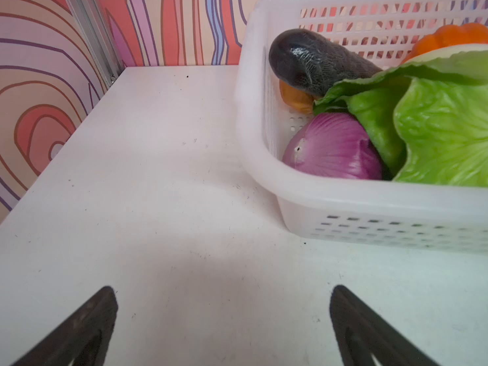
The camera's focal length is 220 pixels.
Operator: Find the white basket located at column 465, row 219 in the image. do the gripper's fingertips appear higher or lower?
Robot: lower
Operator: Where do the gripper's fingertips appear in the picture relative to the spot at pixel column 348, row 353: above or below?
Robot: above
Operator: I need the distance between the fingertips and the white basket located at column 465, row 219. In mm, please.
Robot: 94
